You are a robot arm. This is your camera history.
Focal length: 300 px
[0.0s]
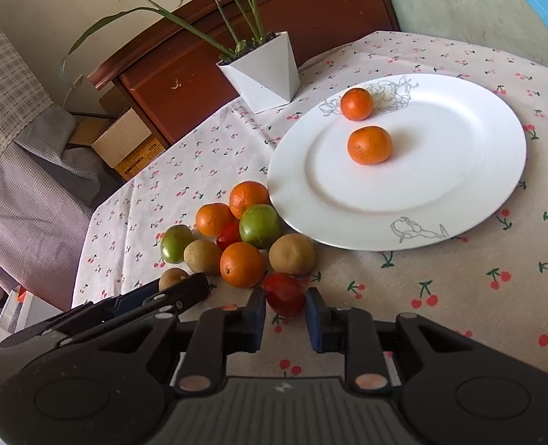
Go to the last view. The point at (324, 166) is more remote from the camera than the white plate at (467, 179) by 0.074 metres.
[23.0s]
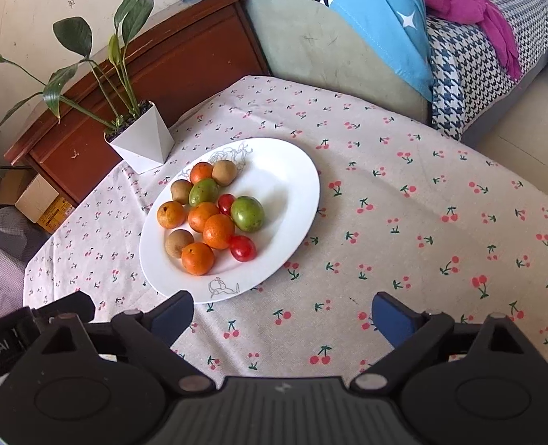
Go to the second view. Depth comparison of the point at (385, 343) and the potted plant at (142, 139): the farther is the potted plant at (142, 139).
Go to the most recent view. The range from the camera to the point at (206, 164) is 0.325 metres.
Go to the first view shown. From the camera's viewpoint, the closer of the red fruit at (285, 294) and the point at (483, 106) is the red fruit at (285, 294).
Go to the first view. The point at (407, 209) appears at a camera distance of 0.167 metres.
